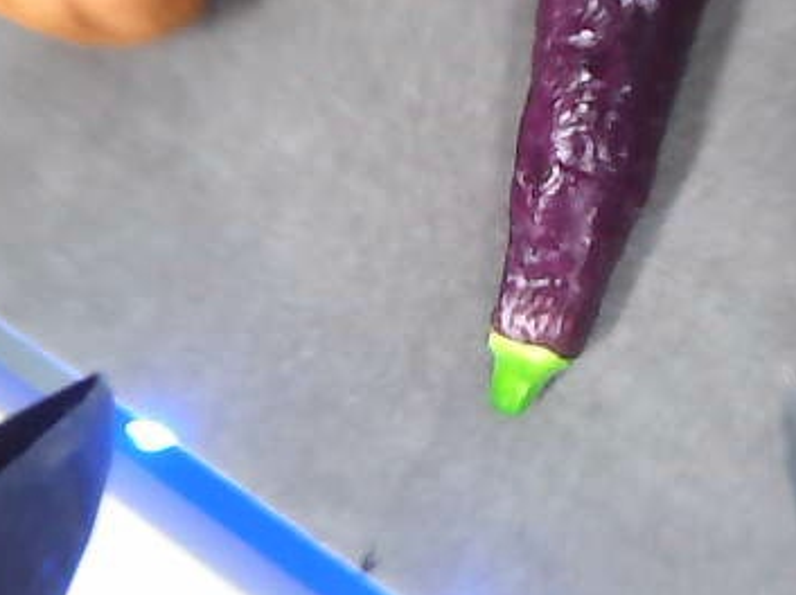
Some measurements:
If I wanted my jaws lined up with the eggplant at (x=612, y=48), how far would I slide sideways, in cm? right 3.8
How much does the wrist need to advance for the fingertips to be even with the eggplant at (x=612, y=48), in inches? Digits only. 5.0
